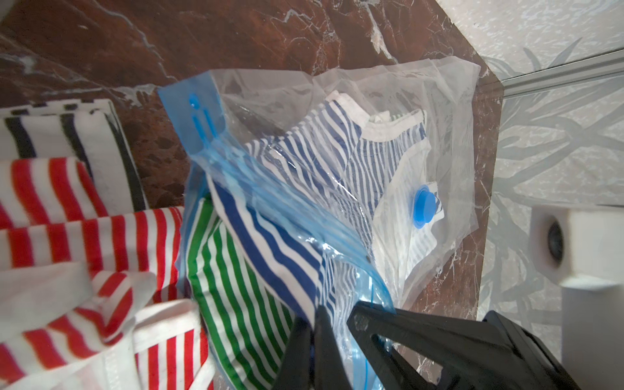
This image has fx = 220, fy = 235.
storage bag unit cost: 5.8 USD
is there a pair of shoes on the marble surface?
no, no shoes there

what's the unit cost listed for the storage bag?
The storage bag is listed at 5.8 USD per unit.

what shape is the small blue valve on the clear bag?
round

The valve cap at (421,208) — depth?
Roughly 28.3 cm from the viewpoint.

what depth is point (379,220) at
Roughly 25.2 cm.

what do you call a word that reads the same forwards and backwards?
a palindrome

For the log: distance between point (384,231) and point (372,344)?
Just about 14.7 cm.

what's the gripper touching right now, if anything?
the clear bag's blue edge, it looks like

